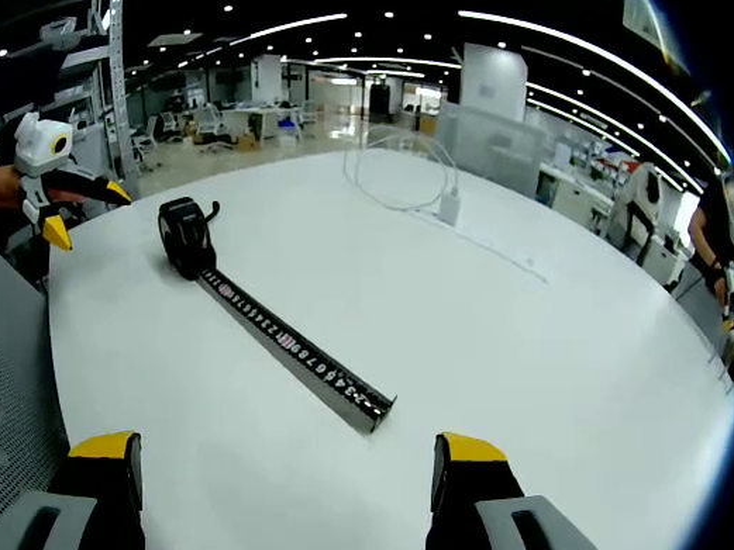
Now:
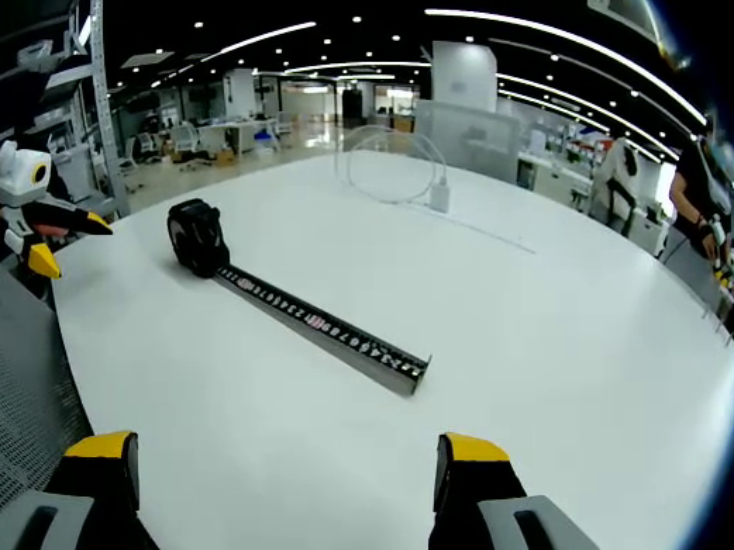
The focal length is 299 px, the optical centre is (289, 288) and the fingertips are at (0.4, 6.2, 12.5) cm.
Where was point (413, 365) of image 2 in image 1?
[377, 403]
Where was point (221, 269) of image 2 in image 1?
[206, 272]
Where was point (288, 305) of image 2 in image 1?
[262, 319]
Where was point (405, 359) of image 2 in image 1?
[369, 394]
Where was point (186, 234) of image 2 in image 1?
[172, 233]
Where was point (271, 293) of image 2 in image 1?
[248, 304]
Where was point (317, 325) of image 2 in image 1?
[287, 345]
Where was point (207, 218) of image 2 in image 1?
[193, 220]
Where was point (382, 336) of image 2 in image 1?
[349, 366]
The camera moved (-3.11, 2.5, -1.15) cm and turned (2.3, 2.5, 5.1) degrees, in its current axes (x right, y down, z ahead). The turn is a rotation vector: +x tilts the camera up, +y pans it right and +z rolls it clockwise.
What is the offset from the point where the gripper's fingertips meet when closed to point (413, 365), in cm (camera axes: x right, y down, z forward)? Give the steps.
Same point in image 1: (377, 403)
Lens distortion: small
Corrected for the turn = (377, 403) rotated by (-2.3, -2.5, -5.1) degrees = (375, 408)
Disparity in y = 408 - 365 = 43 px
Pixels from centre = 408 - 288 = 120 px
Depth = (focal length × move down - pixels from centre × move ahead) / disparity = (299 × 2.5 - 120 × (-1.15)) / 43 = (747.5 - (-138)) / 43 = 885.5 / 43 = 20.6 cm
Right of the camera ≈ 9.4 cm
Down from the camera ≈ 5.8 cm
Offset = (right, down, depth) - fingertips = (9.4, 5.8, 20.6) - (0.4, 6.2, 12.5) = (9.0, -0.4, 8.1) cm
Would closing now pinch that exact spot? no
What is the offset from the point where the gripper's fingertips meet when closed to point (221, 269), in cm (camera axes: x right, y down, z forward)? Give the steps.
Same point in image 1: (206, 272)
Lens distortion: small
Corrected for the turn = (206, 272) rotated by (-2.3, -2.5, -5.1) degrees = (191, 292)
Disparity in x = 191 - 221 = -30 px
Pixels from centre = 191 - 289 = -98 px
Depth = (focal length × move right - pixels from centre × move ahead) / disparity = (299 × (-3.11) - (-98) × (-1.15)) / (-30) = (-929.89 - 112.7) / (-30) = -1042.59 / (-30) = 34.8 cm
Right of the camera = (x - centre x) × depth / focal length = (221 - 289) × 34.8 / 299 = -7.9 cm
Down from the camera = (y - centre y) × depth / focal length = (269 - 288) × 34.8 / 299 = -2.2 cm
Offset = (right, down, depth) - fingertips = (-7.9, -2.2, 34.8) - (0.4, 6.2, 12.5) = (-8.3, -8.4, 22.3) cm
Would closing now pinch that exact spot? no
